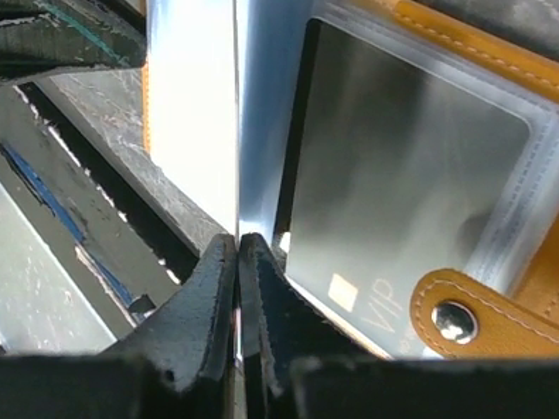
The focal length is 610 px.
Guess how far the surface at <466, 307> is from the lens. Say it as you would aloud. Thirteen centimetres
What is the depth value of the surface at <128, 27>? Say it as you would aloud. Nineteen centimetres
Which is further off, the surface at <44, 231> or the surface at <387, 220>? The surface at <44, 231>
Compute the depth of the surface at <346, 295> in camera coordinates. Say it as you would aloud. Eighteen centimetres
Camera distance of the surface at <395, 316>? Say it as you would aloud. Seventeen centimetres
